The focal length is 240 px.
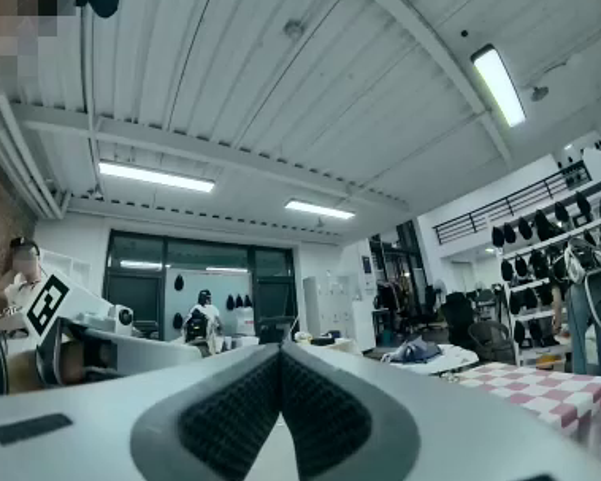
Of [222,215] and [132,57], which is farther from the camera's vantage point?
[222,215]

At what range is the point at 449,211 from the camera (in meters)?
7.04

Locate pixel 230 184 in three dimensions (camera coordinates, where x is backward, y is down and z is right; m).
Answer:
(-3.017, -0.734, -0.920)

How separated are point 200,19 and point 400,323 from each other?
616.0 cm

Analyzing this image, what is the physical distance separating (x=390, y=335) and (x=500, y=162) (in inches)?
154.40

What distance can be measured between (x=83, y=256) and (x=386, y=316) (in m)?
5.95

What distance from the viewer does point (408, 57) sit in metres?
1.52

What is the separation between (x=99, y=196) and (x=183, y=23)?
282.9 centimetres

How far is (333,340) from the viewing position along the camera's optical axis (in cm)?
281.3

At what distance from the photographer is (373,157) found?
281.6 centimetres

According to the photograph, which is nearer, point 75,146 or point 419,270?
point 75,146

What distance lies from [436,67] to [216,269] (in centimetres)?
411.7

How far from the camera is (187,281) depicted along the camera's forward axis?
12.126 feet

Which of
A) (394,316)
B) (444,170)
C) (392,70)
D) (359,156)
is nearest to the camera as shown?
(392,70)

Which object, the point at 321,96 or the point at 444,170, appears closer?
the point at 321,96

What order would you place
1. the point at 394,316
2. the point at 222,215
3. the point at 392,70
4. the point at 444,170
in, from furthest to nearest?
the point at 394,316 > the point at 222,215 > the point at 444,170 > the point at 392,70

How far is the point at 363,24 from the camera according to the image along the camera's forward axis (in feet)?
4.14

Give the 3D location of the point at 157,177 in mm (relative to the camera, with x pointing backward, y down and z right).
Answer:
(-2025, -607, -1374)

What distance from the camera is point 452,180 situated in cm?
351.1

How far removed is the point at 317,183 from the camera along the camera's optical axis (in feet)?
9.73

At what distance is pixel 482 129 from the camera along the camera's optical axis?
2.37 m

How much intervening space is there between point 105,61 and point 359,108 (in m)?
2.16

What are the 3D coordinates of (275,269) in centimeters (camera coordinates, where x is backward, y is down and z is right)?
(-473.8, 57.4, -50.3)
